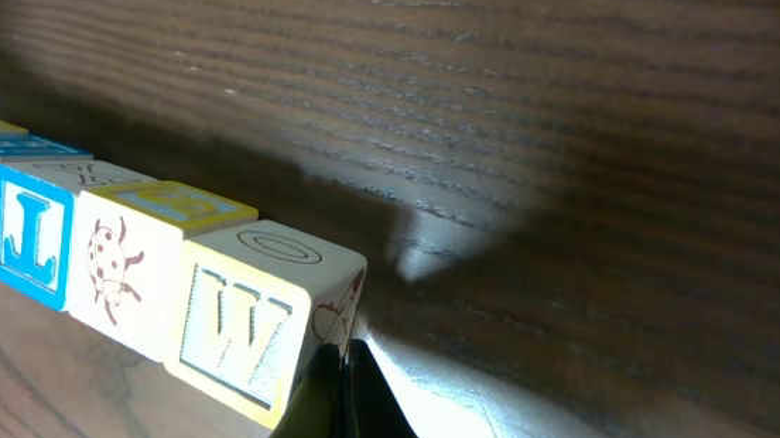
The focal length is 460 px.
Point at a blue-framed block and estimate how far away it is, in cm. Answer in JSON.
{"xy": [28, 257], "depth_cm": 10.7}
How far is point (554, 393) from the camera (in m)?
0.093
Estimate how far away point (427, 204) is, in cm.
9.9
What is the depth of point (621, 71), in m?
0.081
